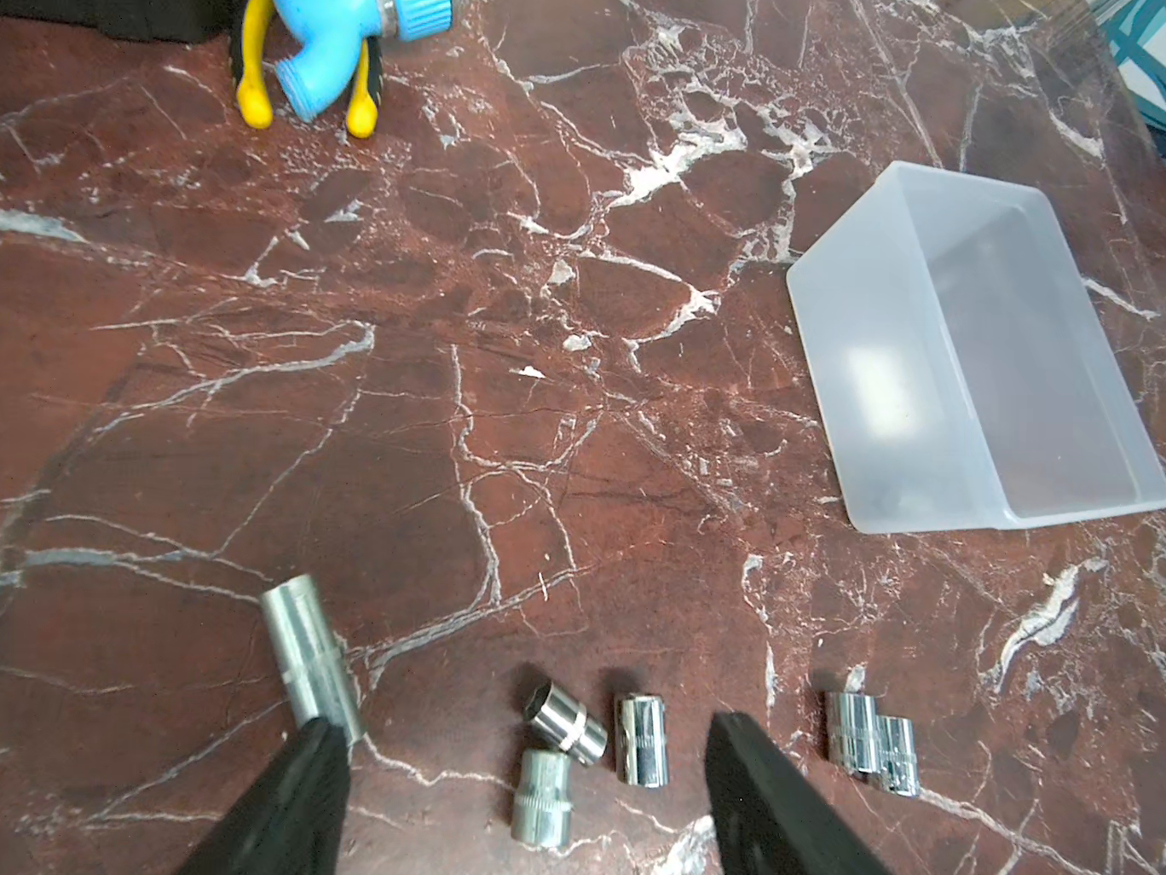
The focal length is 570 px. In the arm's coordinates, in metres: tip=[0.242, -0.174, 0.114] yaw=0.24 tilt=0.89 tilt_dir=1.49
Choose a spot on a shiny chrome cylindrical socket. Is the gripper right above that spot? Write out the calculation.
Shiny chrome cylindrical socket: pixel (320, 686)
Where the gripper would land: (407, 691)
Offset right in the image ≈ -0.028 m
Offset up in the image ≈ 0.003 m
Image right, in the arm's axes = (cos(yaw), sin(yaw)) = (cos(0.24), sin(0.24)) = (0.971, 0.238)
Image up, in the arm's axes = (-sin(yaw), cos(yaw)) = (-0.238, 0.971)
Move = offset right · image right + offset up · image up = -0.028 · (0.971, 0.238) + 0.003 · (-0.238, 0.971) = (-0.028, -0.004) m
Target = tip + move = (0.242, -0.174) + (-0.028, -0.004) = (0.214, -0.178) m
Distance to move = √((-0.028)² + (-0.004)²) = 0.028 m
Lined up (within 0.02 m)? 0.028 ≥ 0.02, so no
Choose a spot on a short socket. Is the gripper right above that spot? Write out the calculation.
Short socket: pixel (638, 711)
Where the gripper would land: (407, 691)
Offset right in the image ≈ 0.075 m
Offset up in the image ≈ -0.007 m
Image right, in the arm's axes = (cos(yaw), sin(yaw)) = (cos(0.24), sin(0.24)) = (0.971, 0.238)
Image up, in the arm's axes = (-sin(yaw), cos(yaw)) = (-0.238, 0.971)
Move = offset right · image right + offset up · image up = 0.075 · (0.971, 0.238) + (-0.007) · (-0.238, 0.971) = (0.074, 0.011) m
Target = tip + move = (0.242, -0.174) + (0.074, 0.011) = (0.316, -0.163) m
Distance to move = √(0.074² + 0.011²) = 0.075 m
Lined up (within 0.02 m)? 0.075 ≥ 0.02, so no
